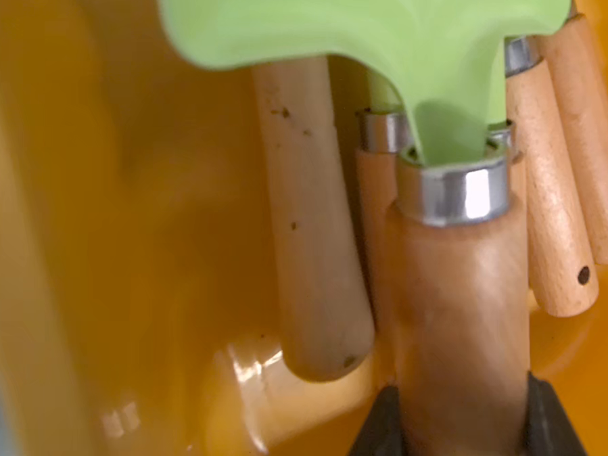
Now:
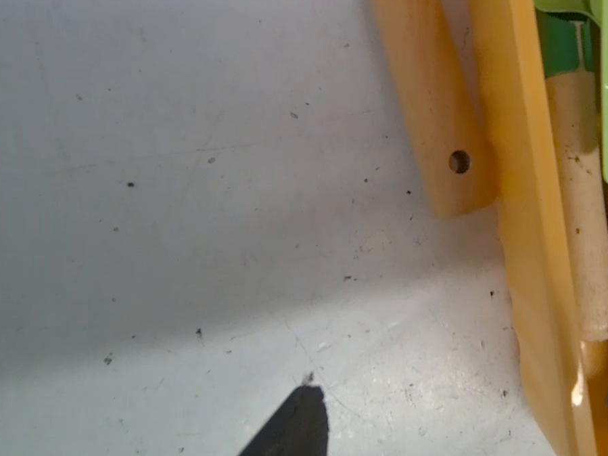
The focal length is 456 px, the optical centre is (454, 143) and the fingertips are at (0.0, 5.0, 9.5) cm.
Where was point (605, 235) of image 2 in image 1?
[346, 232]
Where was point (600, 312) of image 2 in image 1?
[332, 341]
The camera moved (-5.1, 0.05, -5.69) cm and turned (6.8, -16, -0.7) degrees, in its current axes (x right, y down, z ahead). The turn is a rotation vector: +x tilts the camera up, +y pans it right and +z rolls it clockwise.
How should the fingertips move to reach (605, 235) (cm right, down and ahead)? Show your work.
In image 1: (346, 232)
Lens distortion: small
With the camera's turn undone = (346, 232) rotated by (-6.8, 16, 0.7) degrees = (473, 286)
Parallax in x = 473 − 605 = -132 px
Pixels from centre = 473 − 454 = 19 px
Depth = (focal length × move right − pixels from centre × move ahead) ÷ parallax = (456 × (-5.1) − 19 × (-5.69)) ÷ (-132) = (-2325.6 − (-108.11)) ÷ (-132) = -2217.49 ÷ (-132) = 16.8 cm
Right of the camera ≈ 5.6 cm
Down from the camera ≈ 3.2 cm
From the fingertips = (right, down, depth) − fingertips = (5.6, 3.2, 16.8) − (0.0, 5.0, 9.5) = (5.6, -1.8, 7.3) cm
If I closed now, would that point be between the fingertips? no
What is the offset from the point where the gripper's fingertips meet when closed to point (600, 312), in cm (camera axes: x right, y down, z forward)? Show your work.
In image 1: (332, 341)
Lens distortion: small
With the camera's turn undone = (332, 341) rotated by (-6.8, 16, 0.7) degrees = (456, 400)
Parallax in x = 456 − 600 = -144 px
Pixels from centre = 456 − 454 = 2 px
Depth = (focal length × move right − pixels from centre × move ahead) ÷ parallax = (456 × (-5.1) − 2 × (-5.69)) ÷ (-144) = (-2325.6 − (-11.38)) ÷ (-144) = -2314.22 ÷ (-144) = 16.1 cm
Right of the camera ≈ 5.1 cm
Down from the camera ≈ 5.6 cm
From the fingertips = (right, down, depth) − fingertips = (5.1, 5.6, 16.1) − (0.0, 5.0, 9.5) = (5.1, 0.6, 6.6) cm
If I closed now, would that point be between the fingertips? no
